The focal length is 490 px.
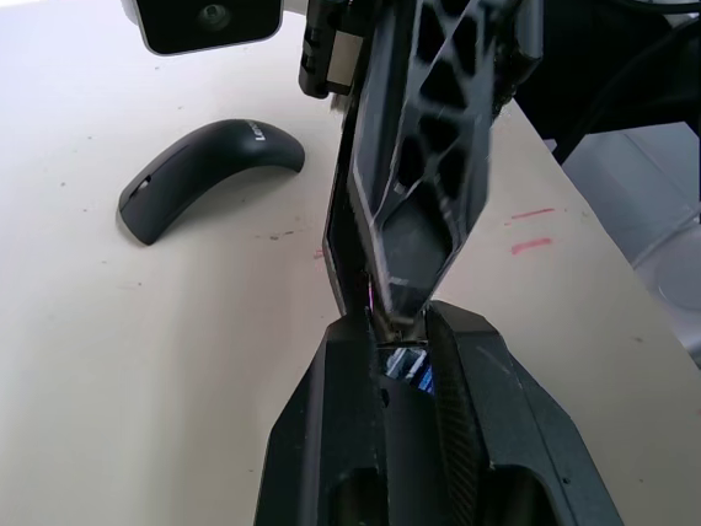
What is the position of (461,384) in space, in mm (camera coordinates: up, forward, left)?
(-18, 69, -16)

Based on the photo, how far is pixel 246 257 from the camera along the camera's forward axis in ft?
0.850

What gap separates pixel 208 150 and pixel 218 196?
29 mm

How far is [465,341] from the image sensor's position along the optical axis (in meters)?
0.075

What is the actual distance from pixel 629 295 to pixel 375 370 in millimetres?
181

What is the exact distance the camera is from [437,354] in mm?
84

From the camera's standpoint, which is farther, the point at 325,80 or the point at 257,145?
the point at 257,145

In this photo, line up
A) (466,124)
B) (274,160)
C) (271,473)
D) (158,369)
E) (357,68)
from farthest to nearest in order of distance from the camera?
(274,160)
(158,369)
(357,68)
(466,124)
(271,473)

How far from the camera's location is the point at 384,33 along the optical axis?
9.9 centimetres

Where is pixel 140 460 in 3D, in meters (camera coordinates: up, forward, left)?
(-0.081, 0.197, 0.086)

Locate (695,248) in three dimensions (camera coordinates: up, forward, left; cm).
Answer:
(1.1, 35.8, -26.1)

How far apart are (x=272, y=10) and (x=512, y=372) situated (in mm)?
131

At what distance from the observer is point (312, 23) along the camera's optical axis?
0.394 feet

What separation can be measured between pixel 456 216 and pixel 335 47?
0.209ft

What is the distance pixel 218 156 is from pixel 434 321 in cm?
22.2

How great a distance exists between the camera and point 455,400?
0.071m

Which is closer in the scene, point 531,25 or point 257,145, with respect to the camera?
point 531,25

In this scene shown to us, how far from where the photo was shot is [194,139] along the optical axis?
282mm

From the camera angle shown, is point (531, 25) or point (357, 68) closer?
point (531, 25)

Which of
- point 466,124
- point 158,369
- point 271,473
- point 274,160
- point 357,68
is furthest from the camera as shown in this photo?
point 274,160

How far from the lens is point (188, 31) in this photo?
143 millimetres

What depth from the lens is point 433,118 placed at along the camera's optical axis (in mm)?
88

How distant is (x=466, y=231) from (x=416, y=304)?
16 mm
